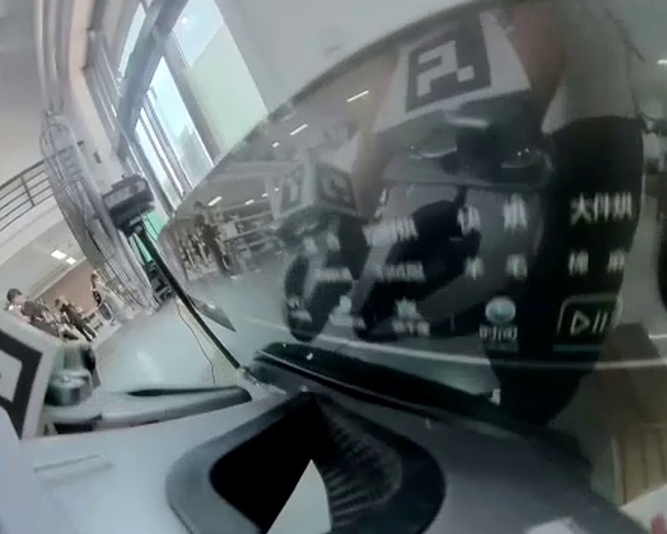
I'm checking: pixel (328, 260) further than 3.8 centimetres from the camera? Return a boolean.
true

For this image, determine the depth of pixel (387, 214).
7.1 centimetres.

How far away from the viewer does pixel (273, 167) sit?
Depth: 7.9 centimetres.

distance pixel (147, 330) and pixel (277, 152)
341.0 centimetres or so.

